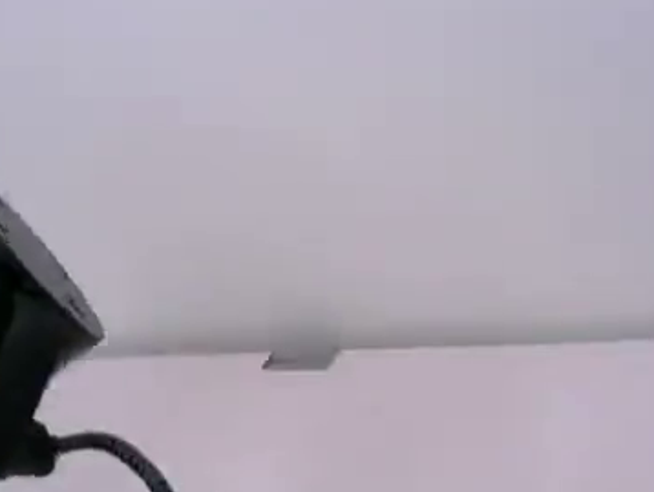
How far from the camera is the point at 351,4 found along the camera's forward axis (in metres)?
0.54

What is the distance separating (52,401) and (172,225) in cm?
19.5

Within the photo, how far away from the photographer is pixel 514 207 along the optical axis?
56.6 cm

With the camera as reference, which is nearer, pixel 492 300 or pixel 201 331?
pixel 492 300

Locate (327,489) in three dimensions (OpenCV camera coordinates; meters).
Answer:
(0.001, 0.163, 0.469)

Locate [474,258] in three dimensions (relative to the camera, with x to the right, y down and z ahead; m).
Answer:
(0.123, 0.011, 0.593)

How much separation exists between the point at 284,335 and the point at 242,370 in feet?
0.20

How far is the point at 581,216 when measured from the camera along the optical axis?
1.813 feet

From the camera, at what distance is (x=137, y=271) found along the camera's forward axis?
0.70m

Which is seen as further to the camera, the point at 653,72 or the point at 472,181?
the point at 472,181

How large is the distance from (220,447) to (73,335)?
388 mm

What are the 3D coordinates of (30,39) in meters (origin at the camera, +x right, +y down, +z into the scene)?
(-0.250, -0.173, 0.631)

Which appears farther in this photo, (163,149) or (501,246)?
(163,149)

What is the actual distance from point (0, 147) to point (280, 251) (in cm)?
28.2

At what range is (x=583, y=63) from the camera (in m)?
0.51

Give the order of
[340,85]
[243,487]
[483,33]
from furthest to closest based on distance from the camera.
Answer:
[340,85] > [483,33] > [243,487]

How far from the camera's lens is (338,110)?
1.889 feet

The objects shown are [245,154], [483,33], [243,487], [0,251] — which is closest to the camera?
[0,251]

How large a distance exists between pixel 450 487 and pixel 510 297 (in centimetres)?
20.2

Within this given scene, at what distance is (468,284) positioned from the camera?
1.983ft

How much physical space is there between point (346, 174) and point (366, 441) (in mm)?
218

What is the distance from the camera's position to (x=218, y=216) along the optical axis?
64.9 cm

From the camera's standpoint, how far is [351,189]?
601 millimetres
